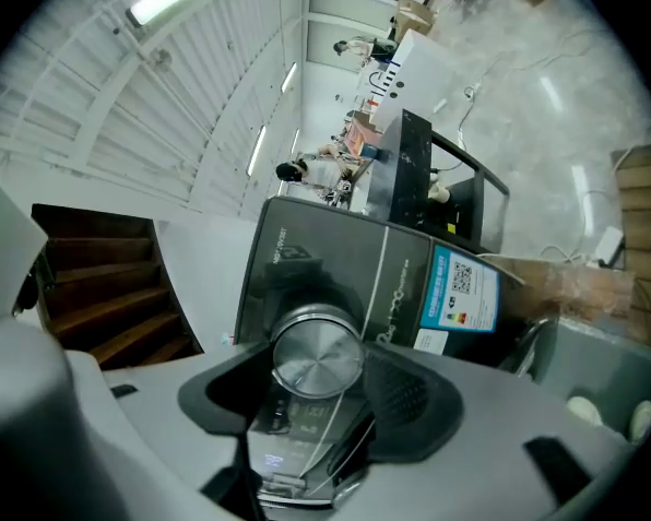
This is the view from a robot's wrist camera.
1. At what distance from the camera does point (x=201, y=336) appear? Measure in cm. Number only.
139.2
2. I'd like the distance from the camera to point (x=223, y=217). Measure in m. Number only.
2.060
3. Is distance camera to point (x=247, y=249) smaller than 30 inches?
no
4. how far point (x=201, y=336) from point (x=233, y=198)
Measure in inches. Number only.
115.4
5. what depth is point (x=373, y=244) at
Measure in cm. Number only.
11.8
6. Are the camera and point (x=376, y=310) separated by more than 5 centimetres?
yes
